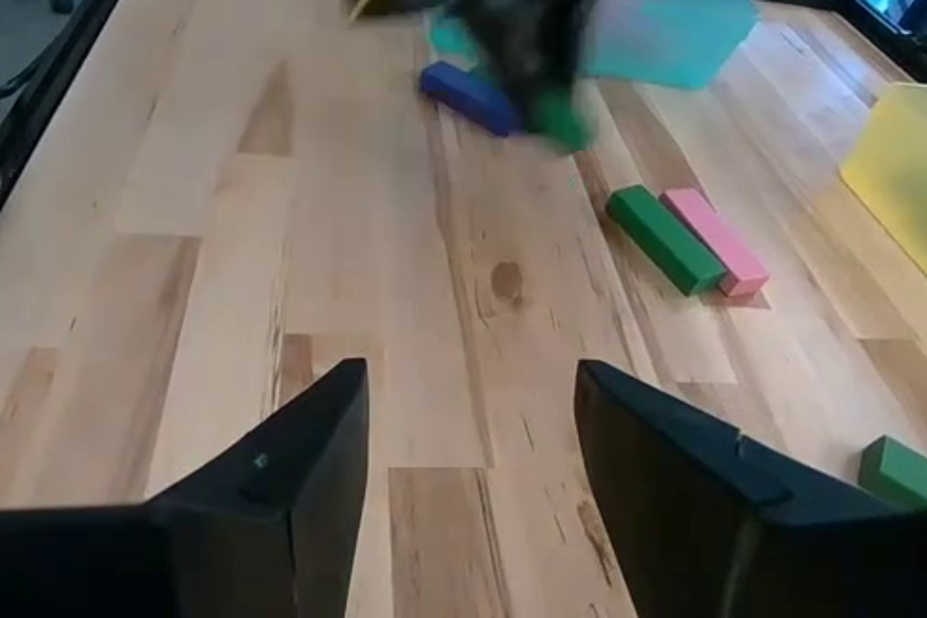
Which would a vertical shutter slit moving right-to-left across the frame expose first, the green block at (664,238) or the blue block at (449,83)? the green block
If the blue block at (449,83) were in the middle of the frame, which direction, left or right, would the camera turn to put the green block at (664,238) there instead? right
